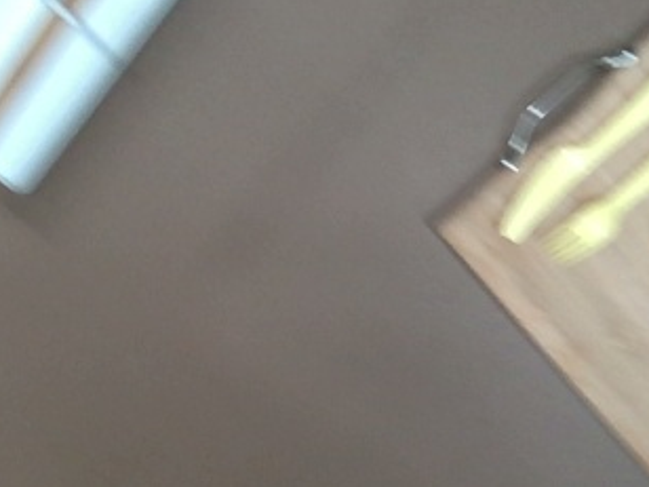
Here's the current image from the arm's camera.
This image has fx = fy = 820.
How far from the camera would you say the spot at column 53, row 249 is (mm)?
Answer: Around 560 mm.
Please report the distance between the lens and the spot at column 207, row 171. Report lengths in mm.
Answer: Around 560 mm.
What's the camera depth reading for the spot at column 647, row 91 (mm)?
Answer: Around 565 mm.
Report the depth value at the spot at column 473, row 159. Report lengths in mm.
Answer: Around 577 mm.
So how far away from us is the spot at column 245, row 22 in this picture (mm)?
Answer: Around 540 mm.
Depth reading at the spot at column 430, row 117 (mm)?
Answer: Around 567 mm.
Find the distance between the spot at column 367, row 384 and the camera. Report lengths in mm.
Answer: Around 608 mm.
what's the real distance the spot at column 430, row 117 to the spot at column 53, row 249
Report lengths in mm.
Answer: Around 271 mm.
